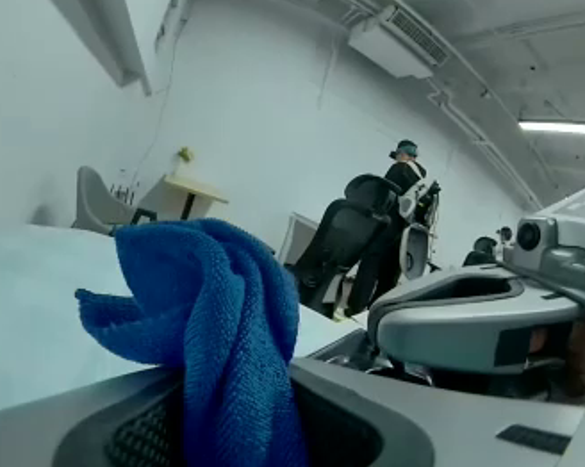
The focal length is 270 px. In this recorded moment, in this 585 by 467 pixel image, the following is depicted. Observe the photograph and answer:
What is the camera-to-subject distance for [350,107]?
3.18 meters

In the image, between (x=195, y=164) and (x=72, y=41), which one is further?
(x=195, y=164)

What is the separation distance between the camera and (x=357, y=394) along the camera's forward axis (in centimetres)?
7.8

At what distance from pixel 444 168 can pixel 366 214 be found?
370.8 centimetres

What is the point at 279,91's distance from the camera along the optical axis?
9.078 ft

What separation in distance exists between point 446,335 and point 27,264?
441 mm

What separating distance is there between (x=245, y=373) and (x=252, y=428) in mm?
20

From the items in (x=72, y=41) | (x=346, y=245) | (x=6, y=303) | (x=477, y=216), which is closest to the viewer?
(x=6, y=303)

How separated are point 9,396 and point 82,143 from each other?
155.4 cm

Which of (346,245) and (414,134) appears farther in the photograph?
(414,134)

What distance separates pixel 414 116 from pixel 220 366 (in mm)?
4345

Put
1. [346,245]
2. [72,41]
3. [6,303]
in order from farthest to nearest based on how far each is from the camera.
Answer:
[346,245], [72,41], [6,303]

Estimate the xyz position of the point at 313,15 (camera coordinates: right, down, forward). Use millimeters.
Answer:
(356, -2564, 2708)

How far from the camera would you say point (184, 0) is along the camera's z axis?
1850mm

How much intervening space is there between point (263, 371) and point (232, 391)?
0.01m

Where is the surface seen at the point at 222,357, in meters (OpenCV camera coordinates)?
(-0.020, 0.037, 0.074)

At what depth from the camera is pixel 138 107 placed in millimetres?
2117

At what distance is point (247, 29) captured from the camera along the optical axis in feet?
8.06

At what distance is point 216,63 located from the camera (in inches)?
95.13

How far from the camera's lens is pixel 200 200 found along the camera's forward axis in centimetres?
265.7

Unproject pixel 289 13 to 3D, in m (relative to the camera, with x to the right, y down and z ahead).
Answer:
(0.082, -2.512, 2.598)

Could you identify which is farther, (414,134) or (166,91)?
(414,134)

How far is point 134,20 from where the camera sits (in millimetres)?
872
